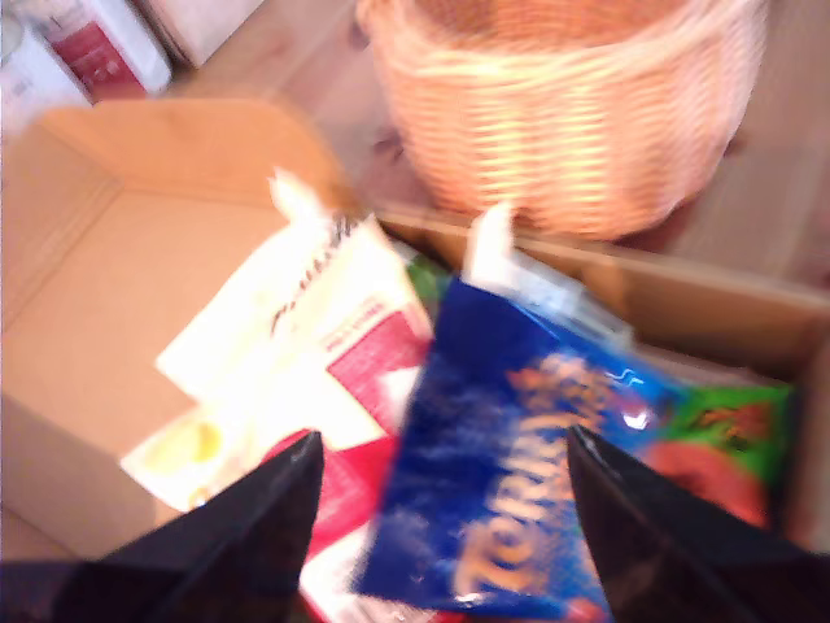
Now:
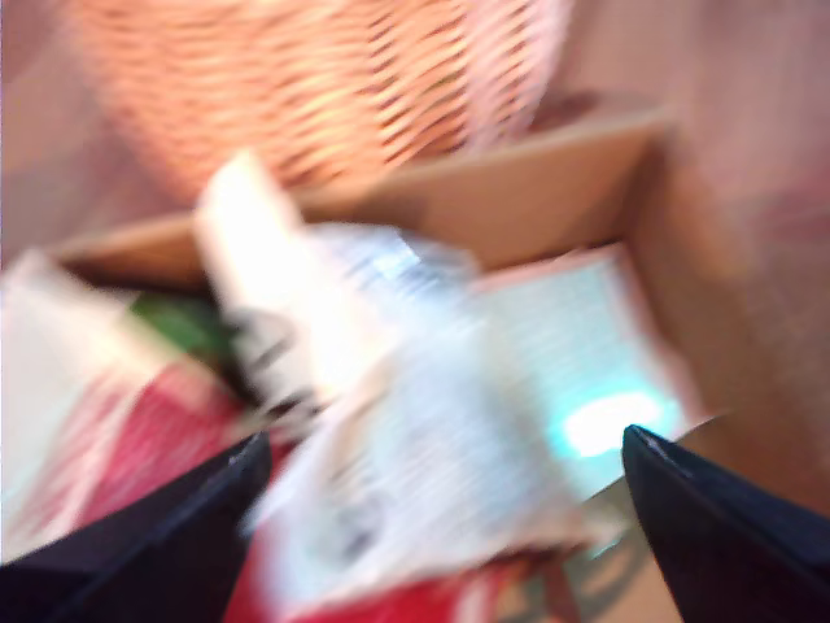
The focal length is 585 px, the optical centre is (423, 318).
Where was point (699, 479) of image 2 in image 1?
on the gripper
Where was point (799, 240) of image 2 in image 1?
out of view
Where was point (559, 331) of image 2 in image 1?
hidden
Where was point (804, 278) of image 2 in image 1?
out of view
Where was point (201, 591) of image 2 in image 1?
on the gripper
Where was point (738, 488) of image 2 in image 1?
on the gripper
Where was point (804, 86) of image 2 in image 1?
out of view
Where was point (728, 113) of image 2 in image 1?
out of view
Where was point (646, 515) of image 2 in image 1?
on the gripper
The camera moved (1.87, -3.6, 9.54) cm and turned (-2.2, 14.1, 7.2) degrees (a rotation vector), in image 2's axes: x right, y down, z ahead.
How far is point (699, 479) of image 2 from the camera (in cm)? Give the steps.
In image 1: it moves with the camera, so can't triangulate
Depth by eye: about 10.2 cm
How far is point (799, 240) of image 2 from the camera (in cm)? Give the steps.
In image 1: out of view, so can't triangulate
Depth by eye: about 23.5 cm
